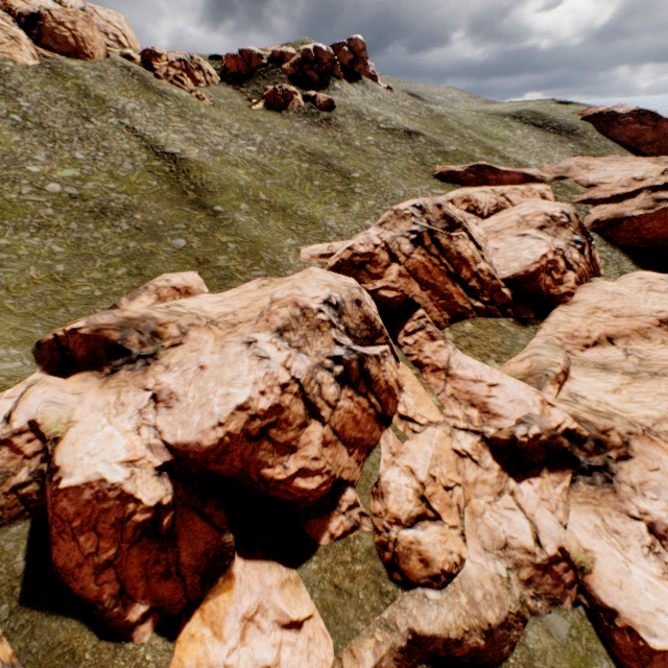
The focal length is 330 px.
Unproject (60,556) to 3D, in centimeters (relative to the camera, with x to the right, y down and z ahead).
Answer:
(-1136, 924, 1385)

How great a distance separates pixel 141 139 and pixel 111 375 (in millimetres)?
33419

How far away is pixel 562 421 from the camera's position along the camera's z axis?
20.5 m

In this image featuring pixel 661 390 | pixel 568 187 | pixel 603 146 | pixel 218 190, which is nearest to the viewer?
pixel 661 390

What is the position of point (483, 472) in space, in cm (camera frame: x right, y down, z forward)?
(901, 832, 2009)

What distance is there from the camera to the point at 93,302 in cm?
2458

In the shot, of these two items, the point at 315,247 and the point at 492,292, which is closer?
the point at 492,292

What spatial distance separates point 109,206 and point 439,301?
32006 mm

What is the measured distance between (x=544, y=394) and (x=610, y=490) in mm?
6237

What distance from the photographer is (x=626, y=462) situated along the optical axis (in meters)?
19.7

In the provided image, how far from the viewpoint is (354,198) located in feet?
138

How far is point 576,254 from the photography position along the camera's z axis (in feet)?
108

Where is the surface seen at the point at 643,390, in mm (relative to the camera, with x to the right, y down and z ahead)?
(21296, 3915, 22984)

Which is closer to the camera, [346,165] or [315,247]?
[315,247]

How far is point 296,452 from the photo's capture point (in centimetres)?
1650

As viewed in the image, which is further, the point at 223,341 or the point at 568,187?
the point at 568,187

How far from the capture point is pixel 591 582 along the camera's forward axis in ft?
53.5

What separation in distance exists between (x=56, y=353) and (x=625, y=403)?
36144 mm

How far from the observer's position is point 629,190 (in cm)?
4728

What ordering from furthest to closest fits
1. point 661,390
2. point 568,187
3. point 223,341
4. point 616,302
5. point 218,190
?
point 568,187, point 218,190, point 616,302, point 661,390, point 223,341

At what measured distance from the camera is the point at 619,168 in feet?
181

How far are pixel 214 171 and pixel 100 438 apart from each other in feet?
106

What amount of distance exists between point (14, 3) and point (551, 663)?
85480 mm
